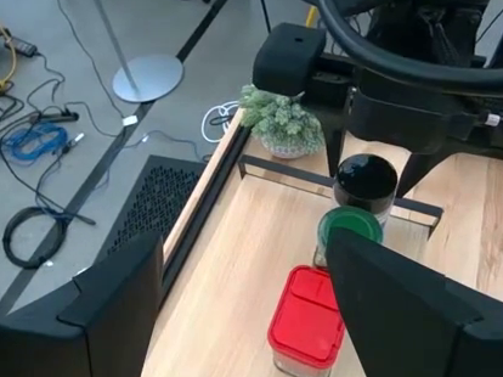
Estimate the left/right move needed to align the gripper with the red square tin located at <309, 320>. Round it.
Answer: 6 cm to the right
In the tool frame, what's the up/down move from the current aim to the red square tin located at <309, 320>? Round it.
Answer: 13 cm down
Camera-to-red square tin located at <309, 320> range? Round it.
Answer: approx. 27 cm
